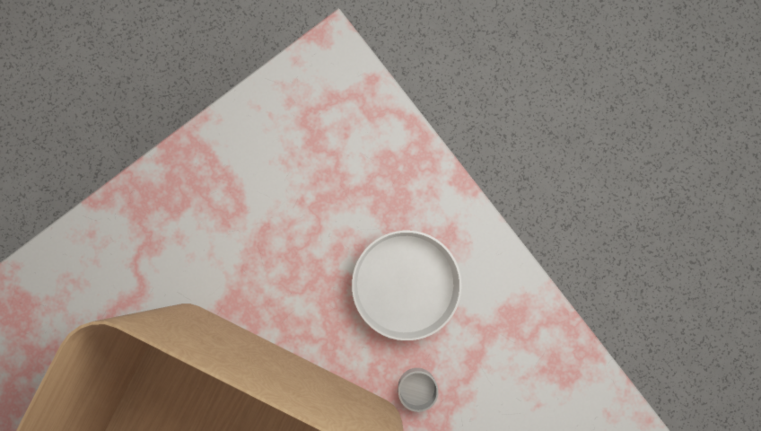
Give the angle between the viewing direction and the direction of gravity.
4 deg

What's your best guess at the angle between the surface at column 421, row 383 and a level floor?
0 deg

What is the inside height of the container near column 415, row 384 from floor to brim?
0.025 meters

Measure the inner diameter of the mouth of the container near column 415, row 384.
0.040 meters

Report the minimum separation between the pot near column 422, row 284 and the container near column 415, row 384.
0.036 meters

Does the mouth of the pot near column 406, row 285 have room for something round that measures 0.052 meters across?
Yes

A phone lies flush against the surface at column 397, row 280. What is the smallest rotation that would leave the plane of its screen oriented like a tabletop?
0 deg

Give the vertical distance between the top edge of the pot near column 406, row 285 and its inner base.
0.046 meters

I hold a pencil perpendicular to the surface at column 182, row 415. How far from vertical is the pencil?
0 deg

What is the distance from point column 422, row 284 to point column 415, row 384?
0.112 meters

